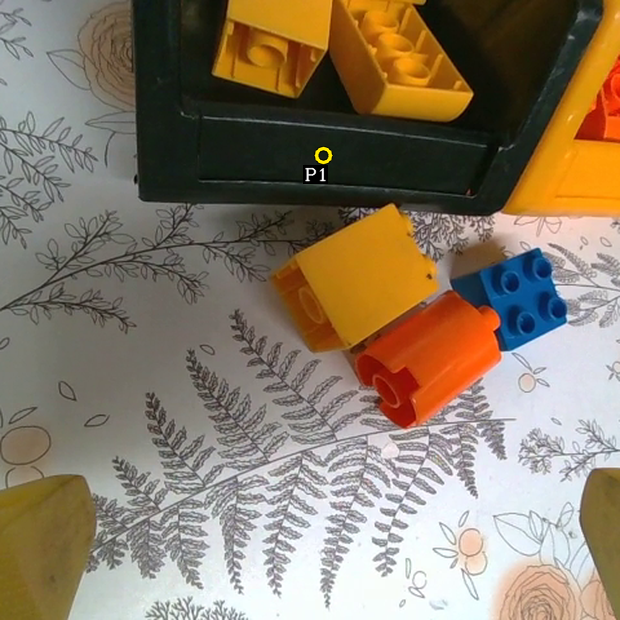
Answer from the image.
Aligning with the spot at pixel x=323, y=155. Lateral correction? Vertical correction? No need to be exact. Left by 0 centimetres, then up by 5 centimetres
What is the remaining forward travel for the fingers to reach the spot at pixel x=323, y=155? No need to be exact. Around 8 centimetres
